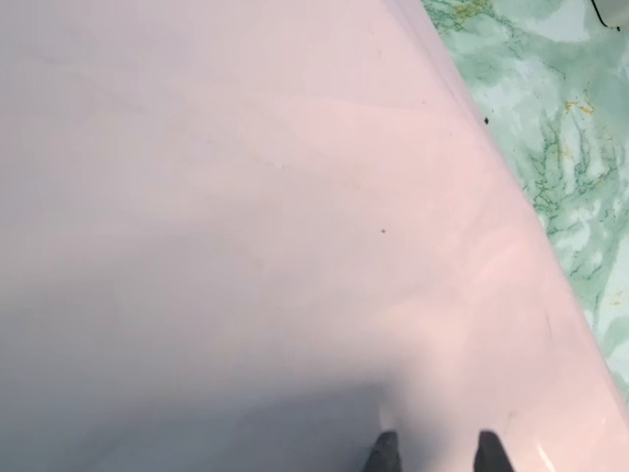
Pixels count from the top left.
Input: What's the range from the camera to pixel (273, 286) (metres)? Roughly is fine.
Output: 0.10 m
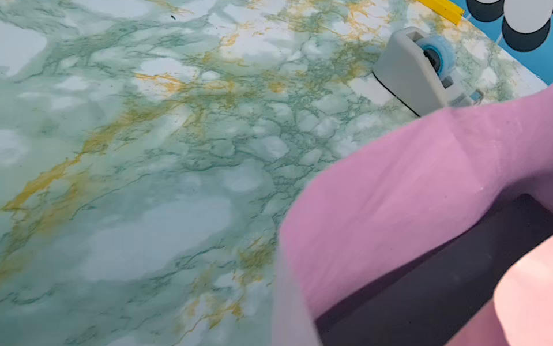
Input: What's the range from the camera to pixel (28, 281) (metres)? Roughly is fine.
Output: 0.23 m
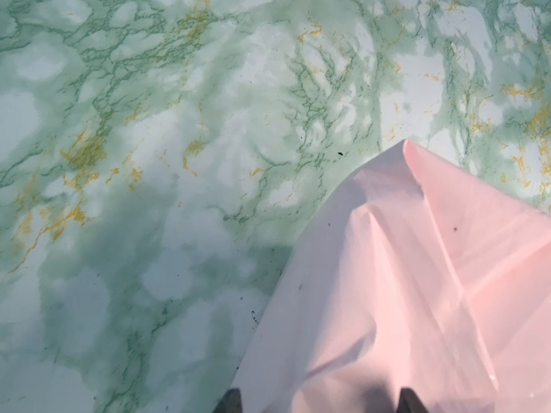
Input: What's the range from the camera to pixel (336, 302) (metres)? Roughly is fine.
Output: 0.10 m
